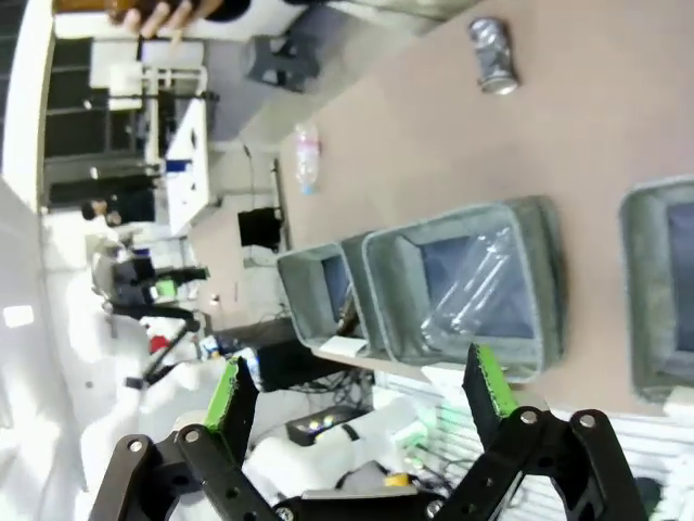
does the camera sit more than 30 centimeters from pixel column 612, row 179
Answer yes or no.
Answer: Yes
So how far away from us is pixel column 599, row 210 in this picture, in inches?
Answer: 15.7 inches
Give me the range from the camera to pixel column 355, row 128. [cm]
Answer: 76.8 centimeters
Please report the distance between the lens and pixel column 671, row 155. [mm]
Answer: 309 millimeters
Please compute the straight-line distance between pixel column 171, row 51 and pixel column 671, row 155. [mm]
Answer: 5409 millimeters
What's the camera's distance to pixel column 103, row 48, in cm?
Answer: 452.6 centimeters
